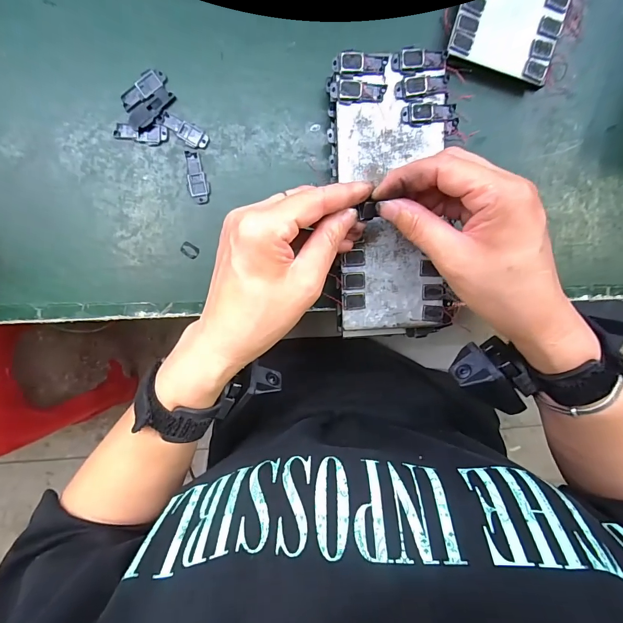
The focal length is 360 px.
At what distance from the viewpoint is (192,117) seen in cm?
28.8

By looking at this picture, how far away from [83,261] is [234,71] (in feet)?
0.636

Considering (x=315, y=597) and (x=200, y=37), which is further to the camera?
(x=200, y=37)

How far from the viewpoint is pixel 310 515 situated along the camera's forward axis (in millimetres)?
203

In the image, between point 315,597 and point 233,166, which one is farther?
point 233,166

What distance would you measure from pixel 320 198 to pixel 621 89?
0.287 m

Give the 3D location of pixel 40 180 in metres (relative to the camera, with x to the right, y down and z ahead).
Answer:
(-0.214, -0.104, 0.288)

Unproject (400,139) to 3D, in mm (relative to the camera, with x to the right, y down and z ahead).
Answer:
(66, -129, 273)

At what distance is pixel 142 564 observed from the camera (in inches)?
7.89

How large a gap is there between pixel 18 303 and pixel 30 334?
0.809m

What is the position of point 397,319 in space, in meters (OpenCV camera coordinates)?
(0.068, 0.006, 0.290)

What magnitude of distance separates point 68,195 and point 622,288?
474 mm

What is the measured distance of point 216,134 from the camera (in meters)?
0.291

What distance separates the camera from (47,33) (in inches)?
10.82

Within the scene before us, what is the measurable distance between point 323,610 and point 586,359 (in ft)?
0.647

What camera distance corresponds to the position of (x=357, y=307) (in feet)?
0.934

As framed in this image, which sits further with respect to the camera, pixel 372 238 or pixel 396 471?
pixel 372 238

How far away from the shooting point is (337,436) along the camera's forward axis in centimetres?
30.8

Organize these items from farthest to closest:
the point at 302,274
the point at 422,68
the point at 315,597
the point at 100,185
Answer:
the point at 100,185 → the point at 422,68 → the point at 302,274 → the point at 315,597

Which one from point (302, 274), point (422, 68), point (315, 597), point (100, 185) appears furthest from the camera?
point (100, 185)

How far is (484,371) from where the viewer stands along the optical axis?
0.809 feet

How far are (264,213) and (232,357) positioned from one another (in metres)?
0.086

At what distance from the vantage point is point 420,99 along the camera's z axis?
267 mm
